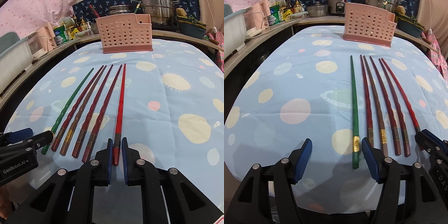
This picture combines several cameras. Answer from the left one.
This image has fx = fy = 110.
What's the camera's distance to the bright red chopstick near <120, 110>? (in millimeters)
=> ~159 mm
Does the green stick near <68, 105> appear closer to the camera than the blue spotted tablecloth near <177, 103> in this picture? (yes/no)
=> no
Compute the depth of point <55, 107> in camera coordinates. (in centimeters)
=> ~19.9 cm
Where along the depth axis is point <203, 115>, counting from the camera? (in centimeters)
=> ~12.0 cm
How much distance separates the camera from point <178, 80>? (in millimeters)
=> ~183 mm
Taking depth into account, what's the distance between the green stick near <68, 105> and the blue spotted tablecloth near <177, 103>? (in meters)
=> ~0.192 m
